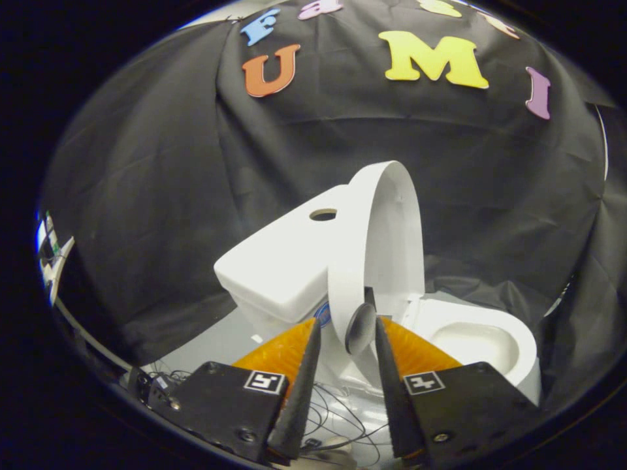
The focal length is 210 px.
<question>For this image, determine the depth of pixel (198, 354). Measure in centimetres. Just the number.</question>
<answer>80.7</answer>
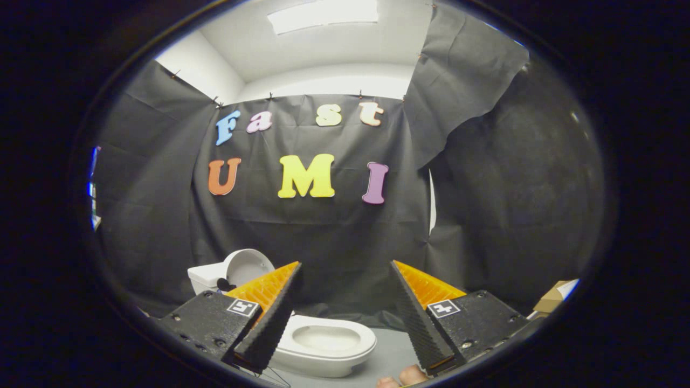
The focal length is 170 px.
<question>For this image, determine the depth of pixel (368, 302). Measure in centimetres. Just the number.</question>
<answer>107.0</answer>
